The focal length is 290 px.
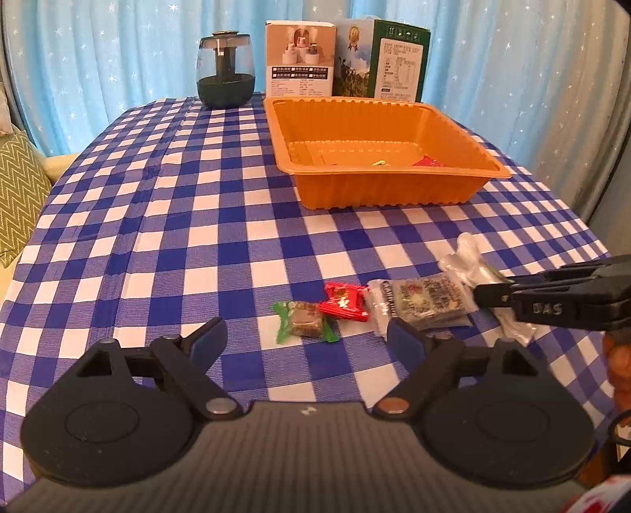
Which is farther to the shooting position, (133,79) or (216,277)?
(133,79)

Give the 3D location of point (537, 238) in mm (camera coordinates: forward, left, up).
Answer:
(298, -299, 15)

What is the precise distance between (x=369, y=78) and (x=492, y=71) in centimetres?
58.8

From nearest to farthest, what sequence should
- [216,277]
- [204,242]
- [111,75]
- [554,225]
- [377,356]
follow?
[377,356], [216,277], [204,242], [554,225], [111,75]

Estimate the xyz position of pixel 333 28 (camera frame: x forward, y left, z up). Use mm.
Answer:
(445, -50, 423)

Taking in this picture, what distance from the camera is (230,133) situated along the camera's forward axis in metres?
0.440

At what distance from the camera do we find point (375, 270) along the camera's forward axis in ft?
0.814

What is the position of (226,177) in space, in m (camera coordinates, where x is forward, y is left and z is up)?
(0.342, 0.099, 0.088)

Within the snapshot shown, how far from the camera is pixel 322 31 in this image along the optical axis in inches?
17.64

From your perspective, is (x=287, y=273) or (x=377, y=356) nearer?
(x=377, y=356)

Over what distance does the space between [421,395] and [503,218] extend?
14.00 inches

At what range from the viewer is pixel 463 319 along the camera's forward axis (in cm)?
20.9

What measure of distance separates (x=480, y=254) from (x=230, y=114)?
19.64 inches

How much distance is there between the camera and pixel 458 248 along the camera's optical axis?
24.2cm

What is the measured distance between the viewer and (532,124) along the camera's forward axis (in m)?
0.785

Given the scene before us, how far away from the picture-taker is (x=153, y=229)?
0.268 meters

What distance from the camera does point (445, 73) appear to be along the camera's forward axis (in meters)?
0.740

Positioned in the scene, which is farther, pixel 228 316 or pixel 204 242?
pixel 204 242

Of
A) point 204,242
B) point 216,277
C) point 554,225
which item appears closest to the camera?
point 216,277

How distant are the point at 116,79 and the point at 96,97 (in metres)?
0.138

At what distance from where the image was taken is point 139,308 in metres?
0.201

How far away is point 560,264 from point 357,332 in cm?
28.6

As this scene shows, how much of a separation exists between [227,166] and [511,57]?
0.942m
